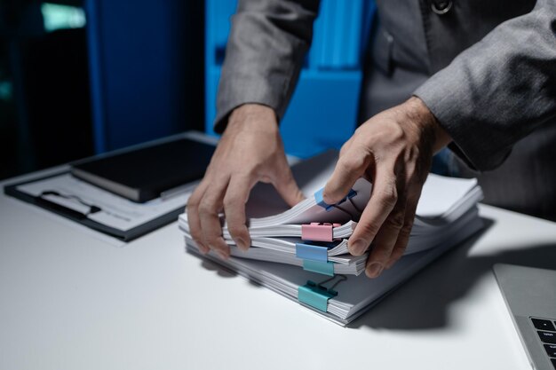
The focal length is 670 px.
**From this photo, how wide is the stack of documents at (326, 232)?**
18.8 cm.

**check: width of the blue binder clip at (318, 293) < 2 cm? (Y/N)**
N.

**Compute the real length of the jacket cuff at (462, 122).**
12.8 cm.

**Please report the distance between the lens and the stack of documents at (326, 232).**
68.1 cm.

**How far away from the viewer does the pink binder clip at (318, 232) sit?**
68.5 cm.

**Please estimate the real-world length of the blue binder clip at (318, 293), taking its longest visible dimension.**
5.6 cm.

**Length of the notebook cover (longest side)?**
22.2 cm.

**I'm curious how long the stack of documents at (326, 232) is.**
32.1 cm.

